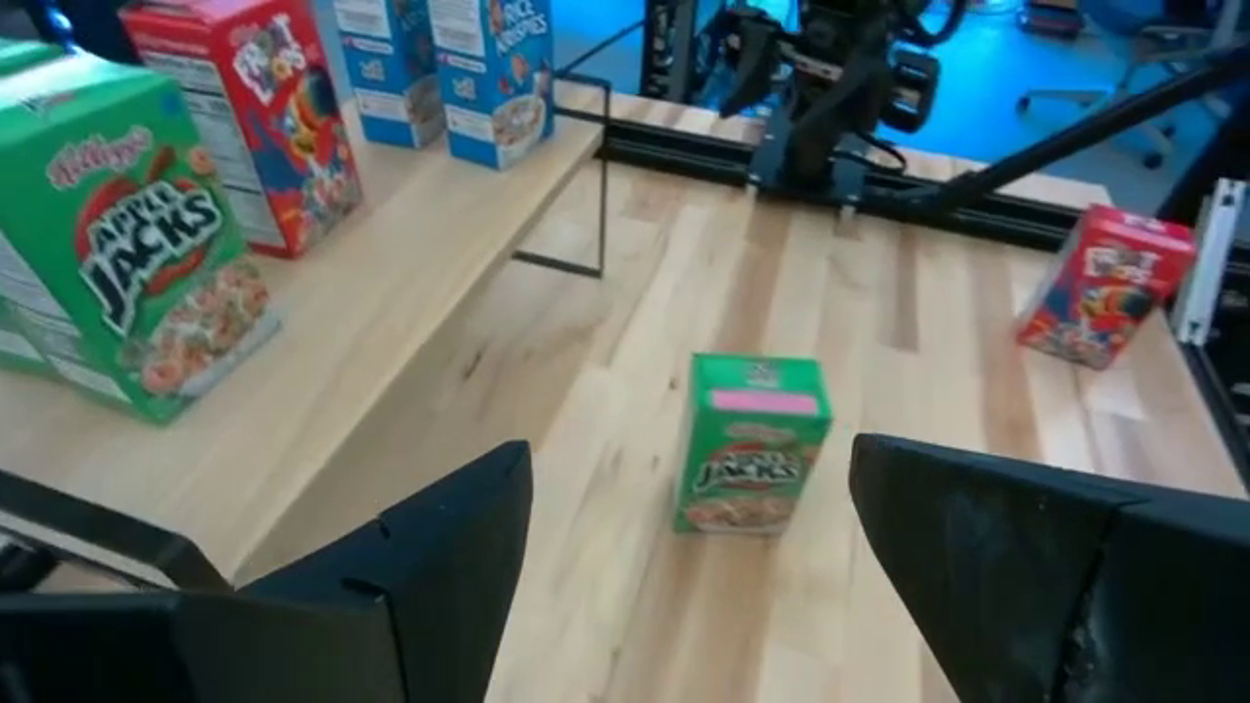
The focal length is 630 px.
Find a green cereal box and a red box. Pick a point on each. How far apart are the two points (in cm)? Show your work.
Green cereal box: pixel (756, 411), depth ≈ 32.2 cm
Red box: pixel (1125, 256), depth ≈ 48.1 cm
Difference across the image ≈ 33.4 cm
Depth difference = 48.1 − 32.2 = 15.9 cm
Straight-line distance = √(difference across the image² + depth difference²) = √(33.4² + 15.9²) = 37.0 cm
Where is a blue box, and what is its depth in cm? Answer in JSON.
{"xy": [397, 118], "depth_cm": 42.5}
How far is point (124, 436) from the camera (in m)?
0.255
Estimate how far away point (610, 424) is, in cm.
46.9
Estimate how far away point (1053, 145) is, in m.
0.605
